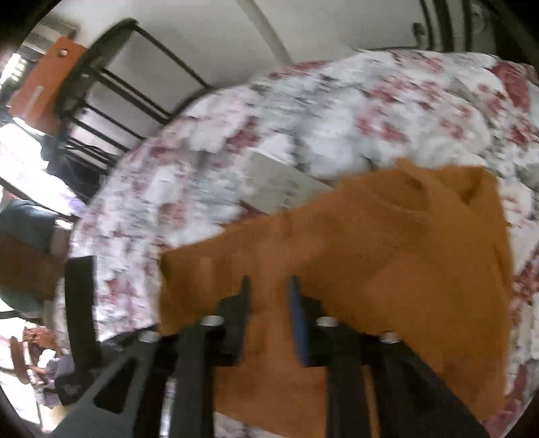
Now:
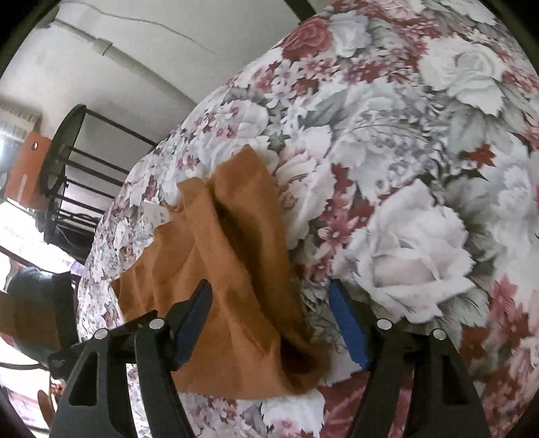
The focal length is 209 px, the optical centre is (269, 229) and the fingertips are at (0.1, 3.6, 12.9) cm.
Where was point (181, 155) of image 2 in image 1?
[366, 113]
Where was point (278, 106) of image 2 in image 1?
[502, 140]
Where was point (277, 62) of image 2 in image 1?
[501, 94]
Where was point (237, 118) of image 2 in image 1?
[468, 123]
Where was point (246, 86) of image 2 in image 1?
[473, 92]
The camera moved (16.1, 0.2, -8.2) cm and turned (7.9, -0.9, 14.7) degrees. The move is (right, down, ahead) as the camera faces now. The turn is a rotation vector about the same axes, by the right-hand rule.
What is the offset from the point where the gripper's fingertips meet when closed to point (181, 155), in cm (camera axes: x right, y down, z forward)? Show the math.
Same point in image 1: (366, 113)
Lens distortion: too large to triangulate
Depth ≈ 23.0 cm
Right of the camera ≈ -11.0 cm
Down from the camera ≈ -9.2 cm
Offset = (right, down, depth) − fingertips = (-11.0, -9.2, 23.0) − (0.1, 3.6, 12.9) = (-11.1, -12.8, 10.1) cm
Would the fingertips close on that exact spot? no
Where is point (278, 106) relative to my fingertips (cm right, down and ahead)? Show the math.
Same point in image 1: (502, 140)
Lens distortion: too large to triangulate
Depth ≈ 16.3 cm
Right of the camera ≈ 0.8 cm
Down from the camera ≈ -11.0 cm
Offset = (right, down, depth) − fingertips = (0.8, -11.0, 16.3) − (0.1, 3.6, 12.9) = (0.7, -14.6, 3.4) cm
Would the fingertips close on that exact spot? no
